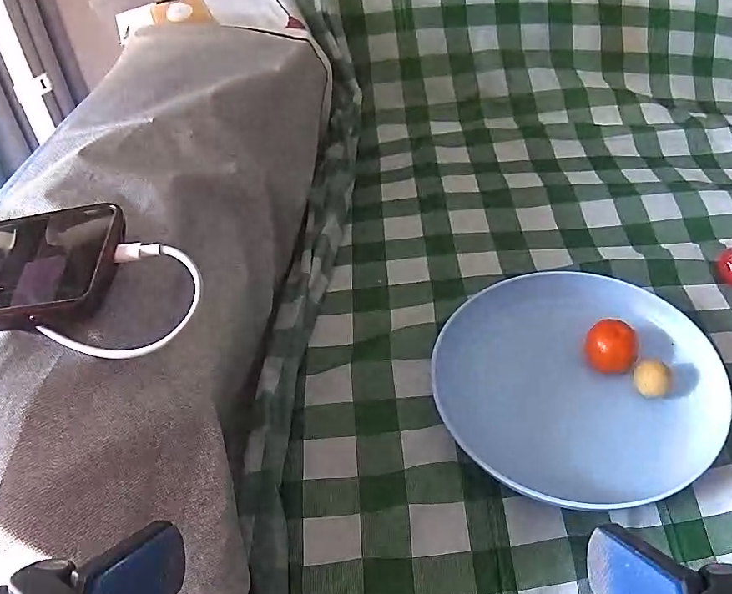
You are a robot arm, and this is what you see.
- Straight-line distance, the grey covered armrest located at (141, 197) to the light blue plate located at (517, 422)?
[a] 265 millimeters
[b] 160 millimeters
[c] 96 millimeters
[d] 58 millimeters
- [a]
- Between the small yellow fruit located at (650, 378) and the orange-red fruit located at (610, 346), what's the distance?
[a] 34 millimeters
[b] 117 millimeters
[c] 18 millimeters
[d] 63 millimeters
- [a]
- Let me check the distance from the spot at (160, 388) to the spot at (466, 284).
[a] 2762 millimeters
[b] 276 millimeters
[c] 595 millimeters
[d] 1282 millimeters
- [b]
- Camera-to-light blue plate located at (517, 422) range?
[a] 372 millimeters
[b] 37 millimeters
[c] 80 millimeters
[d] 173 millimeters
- [a]
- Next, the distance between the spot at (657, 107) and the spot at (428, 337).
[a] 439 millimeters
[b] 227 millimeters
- [a]
